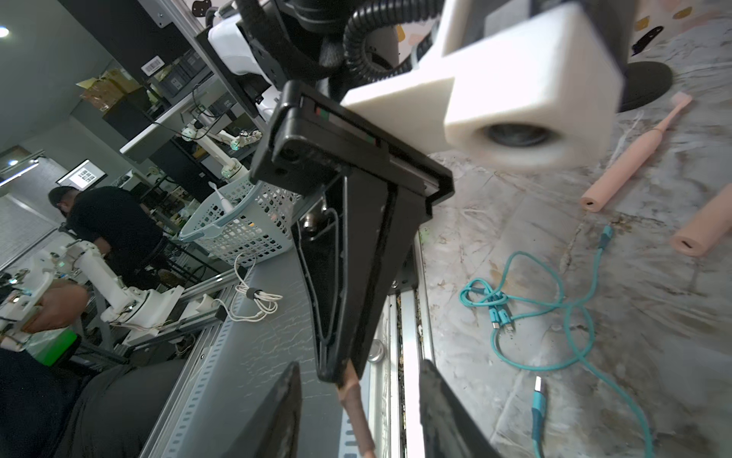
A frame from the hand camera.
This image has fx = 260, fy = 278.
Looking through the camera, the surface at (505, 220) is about 15 inches away.
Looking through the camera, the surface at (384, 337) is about 14 inches away.
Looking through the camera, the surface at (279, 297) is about 22 inches away.
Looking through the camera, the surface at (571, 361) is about 10 inches away.
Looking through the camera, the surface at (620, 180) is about 13 inches away.
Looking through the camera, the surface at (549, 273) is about 12 inches away.
